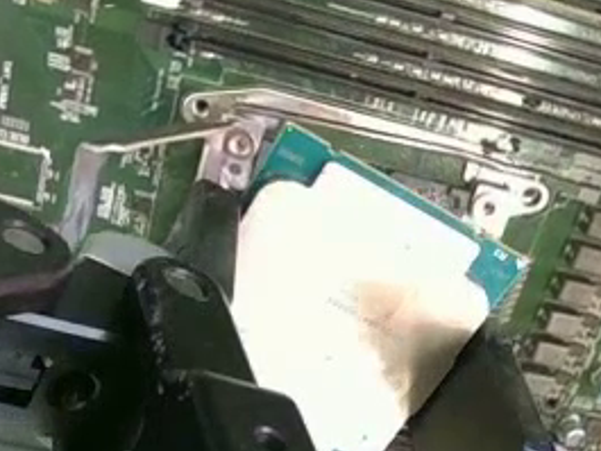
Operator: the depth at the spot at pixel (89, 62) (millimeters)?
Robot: 241
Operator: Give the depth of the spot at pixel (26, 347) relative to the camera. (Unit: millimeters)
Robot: 100
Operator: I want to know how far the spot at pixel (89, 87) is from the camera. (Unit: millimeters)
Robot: 244
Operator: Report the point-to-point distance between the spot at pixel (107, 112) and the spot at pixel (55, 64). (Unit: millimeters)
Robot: 18
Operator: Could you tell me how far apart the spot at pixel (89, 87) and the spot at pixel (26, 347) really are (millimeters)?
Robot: 154
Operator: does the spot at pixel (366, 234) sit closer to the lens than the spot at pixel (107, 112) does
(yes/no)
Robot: Yes.
